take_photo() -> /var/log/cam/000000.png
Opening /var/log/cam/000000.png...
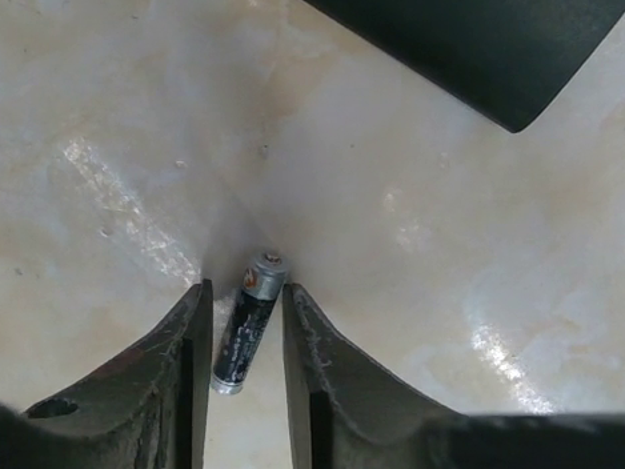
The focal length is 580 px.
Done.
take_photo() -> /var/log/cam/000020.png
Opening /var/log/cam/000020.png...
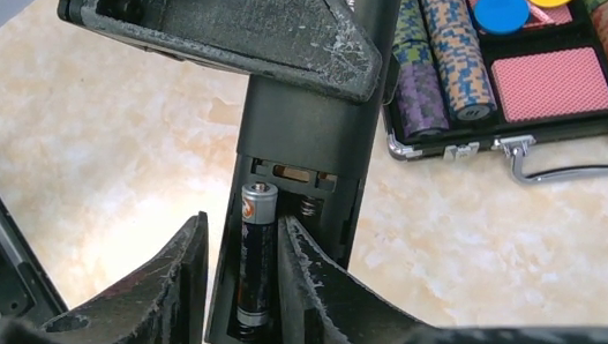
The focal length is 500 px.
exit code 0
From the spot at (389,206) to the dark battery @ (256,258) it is 13.3 inches.
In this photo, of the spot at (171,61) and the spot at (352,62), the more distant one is the spot at (171,61).
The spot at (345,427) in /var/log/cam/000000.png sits 2.6 inches from the camera.
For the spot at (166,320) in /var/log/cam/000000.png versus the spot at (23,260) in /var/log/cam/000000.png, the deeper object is the spot at (23,260) in /var/log/cam/000000.png.
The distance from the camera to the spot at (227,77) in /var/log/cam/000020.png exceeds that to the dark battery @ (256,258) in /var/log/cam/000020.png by 15.7 inches.
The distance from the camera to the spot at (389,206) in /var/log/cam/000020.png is 18.5 inches.
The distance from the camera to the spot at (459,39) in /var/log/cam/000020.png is 18.6 inches.
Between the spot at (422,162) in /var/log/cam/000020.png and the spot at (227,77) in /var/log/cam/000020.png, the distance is 8.8 inches.
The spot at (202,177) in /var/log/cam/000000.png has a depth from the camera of 5.4 inches.
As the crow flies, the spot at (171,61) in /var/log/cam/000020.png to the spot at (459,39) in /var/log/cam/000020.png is 12.1 inches.
